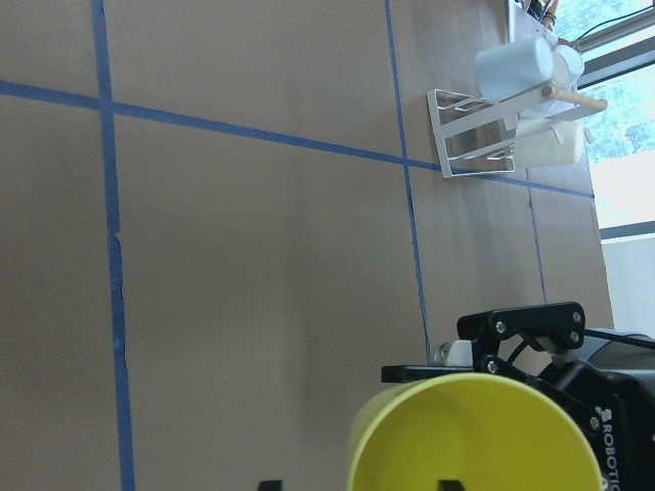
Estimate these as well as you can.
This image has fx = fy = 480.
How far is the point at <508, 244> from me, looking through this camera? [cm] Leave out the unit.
83.6

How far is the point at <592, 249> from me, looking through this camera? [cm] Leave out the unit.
114.9

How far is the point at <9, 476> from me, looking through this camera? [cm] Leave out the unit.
30.2

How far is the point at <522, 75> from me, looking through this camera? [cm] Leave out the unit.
62.4

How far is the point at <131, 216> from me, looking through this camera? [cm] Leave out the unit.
37.9

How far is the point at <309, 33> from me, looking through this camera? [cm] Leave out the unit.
55.2

